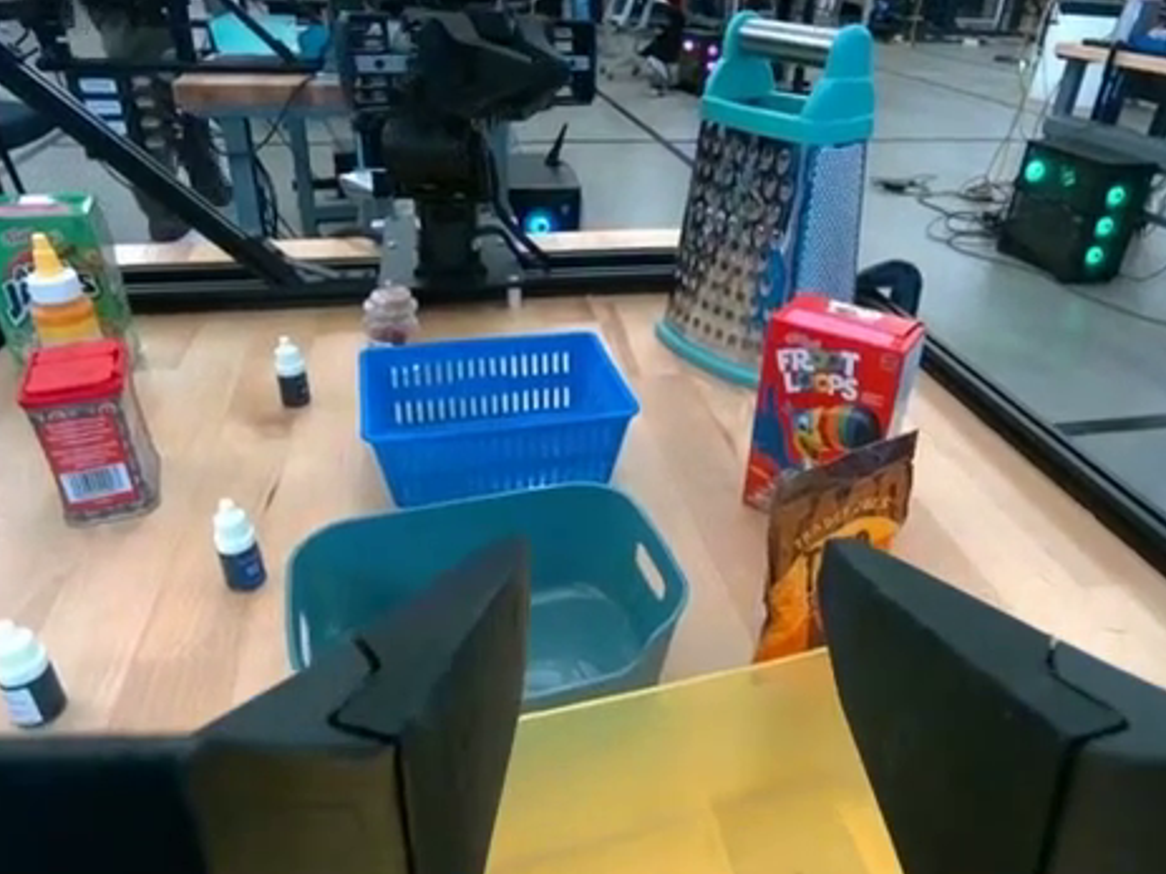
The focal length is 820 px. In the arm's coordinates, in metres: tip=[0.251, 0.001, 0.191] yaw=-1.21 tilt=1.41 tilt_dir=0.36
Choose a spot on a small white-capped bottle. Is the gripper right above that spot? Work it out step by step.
Small white-capped bottle: at (235, 527)
Where the gripper would land: below the image
Offset right in the image ~ -0.188 m
Offset up in the image ~ 0.231 m
Image right, in the arm's axes = (cos(yaw), sin(yaw)) = (cos(-1.21), sin(-1.21)) = (0.353, -0.936)
Image up, in the arm's axes = (-sin(yaw), cos(yaw)) = (0.936, 0.353)
Move = offset right * image right + offset up * image up = -0.188 * (0.353, -0.936) + 0.231 * (0.936, 0.353) = (0.150, 0.258) m
Goal = tip + move = (0.251, 0.001) + (0.150, 0.258) = (0.401, 0.259) m
Length of the move = sqrt(0.150**2 + 0.258**2) = 0.298 m
Lined up (within 0.02 m)? 0.298 >= 0.02, so no
